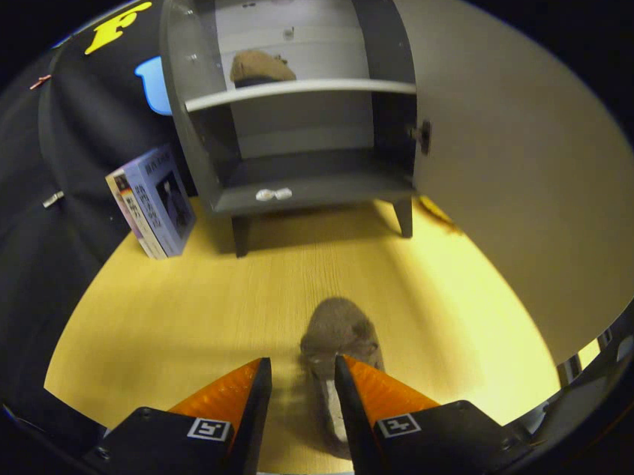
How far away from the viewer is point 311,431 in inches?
7.75

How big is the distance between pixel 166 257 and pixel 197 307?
19.6cm

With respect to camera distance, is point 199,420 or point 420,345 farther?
point 420,345

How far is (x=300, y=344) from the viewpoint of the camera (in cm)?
28.9

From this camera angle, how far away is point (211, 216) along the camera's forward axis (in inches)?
14.25

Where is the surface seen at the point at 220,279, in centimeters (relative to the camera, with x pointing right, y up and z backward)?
(-17.3, -8.5, -41.0)

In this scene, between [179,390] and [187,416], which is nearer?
[187,416]

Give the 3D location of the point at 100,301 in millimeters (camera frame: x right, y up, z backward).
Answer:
(-459, -145, -355)

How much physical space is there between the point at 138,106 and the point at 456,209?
0.848m

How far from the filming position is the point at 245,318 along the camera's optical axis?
33.9 cm

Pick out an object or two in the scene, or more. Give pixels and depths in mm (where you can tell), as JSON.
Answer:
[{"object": "blue-and-white printed box", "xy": [152, 204], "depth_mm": 391}, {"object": "yellow wood-grain worktop", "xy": [175, 315], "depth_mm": 343}, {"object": "fuzzy brown slipper", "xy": [338, 335]}, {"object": "dark grey shoe cabinet", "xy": [296, 196], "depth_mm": 383}]

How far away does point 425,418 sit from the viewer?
0.193ft

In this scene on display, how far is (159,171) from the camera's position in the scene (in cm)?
41.6

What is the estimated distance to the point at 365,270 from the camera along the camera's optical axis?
409mm

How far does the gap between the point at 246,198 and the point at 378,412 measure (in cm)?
37.8

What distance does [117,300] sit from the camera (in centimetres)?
36.0

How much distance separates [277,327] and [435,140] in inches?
14.70

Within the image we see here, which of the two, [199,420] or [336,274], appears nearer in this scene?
[199,420]
